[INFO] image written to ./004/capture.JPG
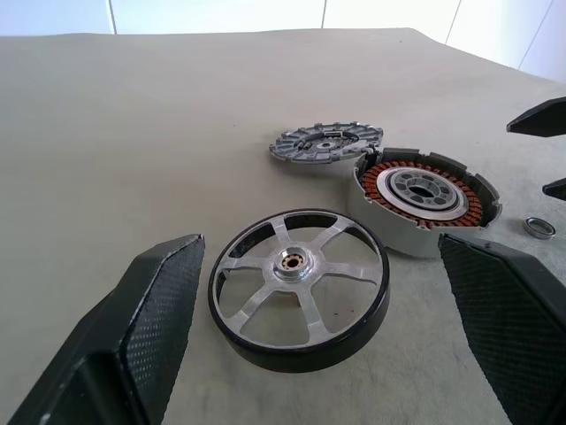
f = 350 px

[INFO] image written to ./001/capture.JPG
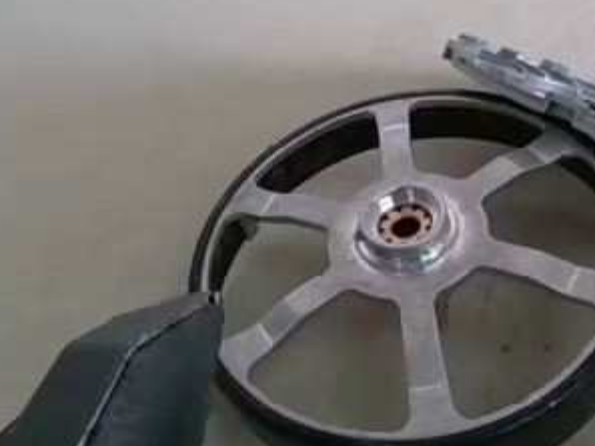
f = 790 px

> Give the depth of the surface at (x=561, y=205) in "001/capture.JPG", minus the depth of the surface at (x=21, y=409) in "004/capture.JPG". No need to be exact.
13cm
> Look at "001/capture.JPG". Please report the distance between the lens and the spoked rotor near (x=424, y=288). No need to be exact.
13cm
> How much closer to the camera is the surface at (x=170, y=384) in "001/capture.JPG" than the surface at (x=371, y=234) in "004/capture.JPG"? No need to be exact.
7cm
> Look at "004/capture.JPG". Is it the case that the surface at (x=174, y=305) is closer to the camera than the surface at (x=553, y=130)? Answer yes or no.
Yes
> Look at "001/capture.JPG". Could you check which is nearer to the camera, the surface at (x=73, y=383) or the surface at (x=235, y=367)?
The surface at (x=73, y=383)
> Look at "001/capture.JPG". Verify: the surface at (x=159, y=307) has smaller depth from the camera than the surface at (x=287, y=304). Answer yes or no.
Yes
